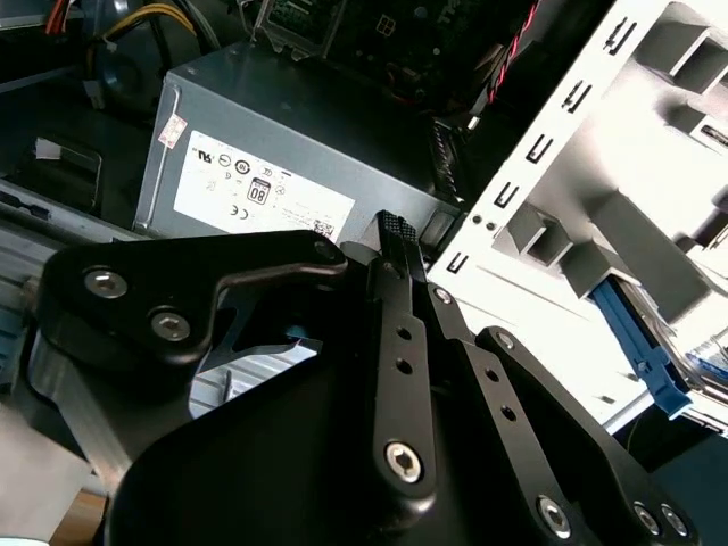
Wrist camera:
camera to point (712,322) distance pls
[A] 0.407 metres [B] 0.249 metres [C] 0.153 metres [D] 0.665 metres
[B] 0.249 metres
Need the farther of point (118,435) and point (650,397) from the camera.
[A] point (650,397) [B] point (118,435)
[A] point (650,397)
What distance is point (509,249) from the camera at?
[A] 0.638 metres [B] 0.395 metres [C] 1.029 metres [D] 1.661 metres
[B] 0.395 metres
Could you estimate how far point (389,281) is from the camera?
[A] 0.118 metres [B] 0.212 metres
[A] 0.118 metres
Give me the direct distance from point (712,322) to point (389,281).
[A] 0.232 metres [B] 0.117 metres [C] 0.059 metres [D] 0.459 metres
[A] 0.232 metres
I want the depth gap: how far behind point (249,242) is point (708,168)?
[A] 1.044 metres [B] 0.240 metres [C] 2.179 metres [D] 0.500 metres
[B] 0.240 metres
